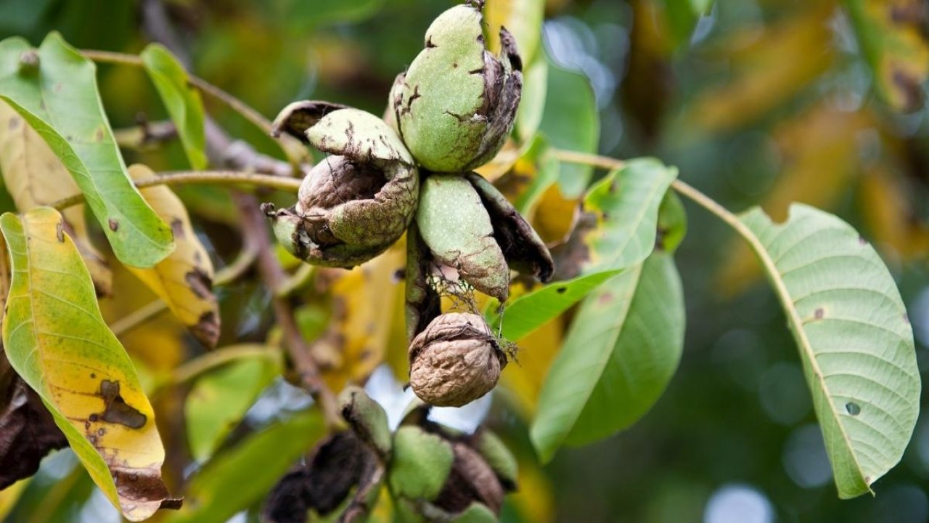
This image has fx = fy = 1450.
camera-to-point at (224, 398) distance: 31.0 inches
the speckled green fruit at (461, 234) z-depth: 19.7 inches
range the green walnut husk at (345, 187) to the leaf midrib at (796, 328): 8.0 inches
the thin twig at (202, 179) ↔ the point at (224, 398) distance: 9.2 inches
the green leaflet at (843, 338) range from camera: 22.7 inches
